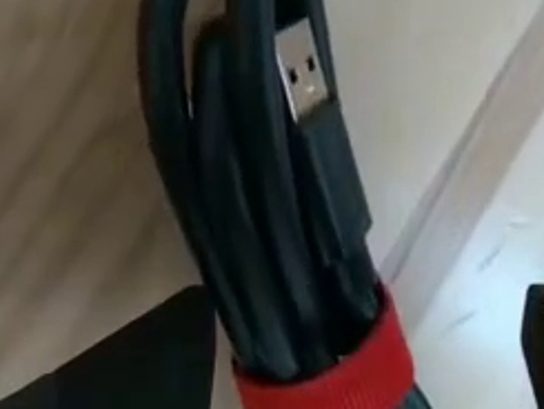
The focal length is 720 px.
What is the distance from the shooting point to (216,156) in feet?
0.312

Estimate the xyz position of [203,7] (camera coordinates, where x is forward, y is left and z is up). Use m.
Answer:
(0.107, 0.010, 0.029)

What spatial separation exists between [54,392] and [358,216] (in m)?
0.050

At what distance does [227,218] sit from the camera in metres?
0.096

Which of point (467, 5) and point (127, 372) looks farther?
point (467, 5)

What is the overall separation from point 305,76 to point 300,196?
0.016 m

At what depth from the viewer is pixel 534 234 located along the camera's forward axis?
0.494 ft

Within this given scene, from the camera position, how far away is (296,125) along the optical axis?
0.319ft

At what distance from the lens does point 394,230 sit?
0.135 metres

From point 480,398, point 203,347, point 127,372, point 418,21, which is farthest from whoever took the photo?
point 480,398

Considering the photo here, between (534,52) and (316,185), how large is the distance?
65 millimetres

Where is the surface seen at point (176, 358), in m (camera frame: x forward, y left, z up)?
(0.085, 0.011, -0.018)

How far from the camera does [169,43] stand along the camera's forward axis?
0.097 metres

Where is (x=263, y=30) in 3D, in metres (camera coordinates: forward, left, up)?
(0.092, 0.001, 0.022)

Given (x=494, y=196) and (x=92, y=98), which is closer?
(x=92, y=98)

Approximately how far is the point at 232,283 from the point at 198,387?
1.4 centimetres

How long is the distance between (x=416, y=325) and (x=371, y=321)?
1.64 inches

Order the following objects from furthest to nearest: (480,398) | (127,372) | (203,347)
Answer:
(480,398) → (203,347) → (127,372)

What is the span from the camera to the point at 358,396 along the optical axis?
0.338 feet

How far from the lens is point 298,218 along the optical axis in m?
0.099

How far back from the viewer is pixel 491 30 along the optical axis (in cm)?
13.2

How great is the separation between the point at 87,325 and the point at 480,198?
0.256 ft
